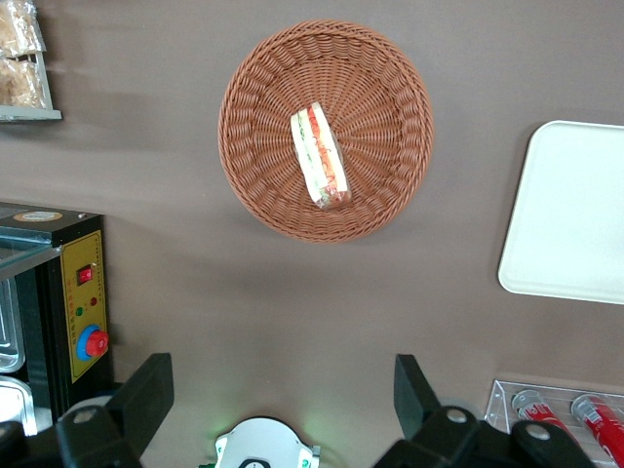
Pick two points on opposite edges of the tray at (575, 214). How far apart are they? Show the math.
True size: about 26.9 cm
Edge pixels: (559, 297), (575, 122)
Apparent size = sqrt((575 - 559)^2 + (297 - 122)^2) = 176 px
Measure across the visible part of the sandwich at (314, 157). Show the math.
True size: about 5.3 cm
Edge pixels: (300, 162), (339, 150)
Apparent size = sqrt((339 - 300)^2 + (162 - 150)^2) = 41 px
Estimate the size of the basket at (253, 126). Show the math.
True size: about 29.4 cm
Edge pixels: (326, 20), (326, 242)
Apparent size = 242 - 20 = 222 px
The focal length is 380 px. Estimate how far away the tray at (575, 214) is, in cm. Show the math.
Depth = focal length * true size / apparent size = 380 * 26.9 / 176 = 58.1 cm
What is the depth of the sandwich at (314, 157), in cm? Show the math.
Depth = focal length * true size / apparent size = 380 * 5.3 / 41 = 49.1 cm
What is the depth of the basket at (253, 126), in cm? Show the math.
Depth = focal length * true size / apparent size = 380 * 29.4 / 222 = 50.3 cm
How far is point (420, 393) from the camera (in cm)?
11.7
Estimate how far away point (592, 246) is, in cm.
57.8
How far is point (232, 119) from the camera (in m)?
0.526
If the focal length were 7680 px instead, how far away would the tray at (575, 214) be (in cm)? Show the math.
Depth = focal length * true size / apparent size = 7680 * 26.9 / 176 = 1173.8 cm
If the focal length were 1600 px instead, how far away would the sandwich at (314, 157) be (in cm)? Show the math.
Depth = focal length * true size / apparent size = 1600 * 5.3 / 41 = 206.8 cm
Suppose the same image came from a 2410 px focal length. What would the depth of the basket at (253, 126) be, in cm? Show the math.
Depth = focal length * true size / apparent size = 2410 * 29.4 / 222 = 319.2 cm
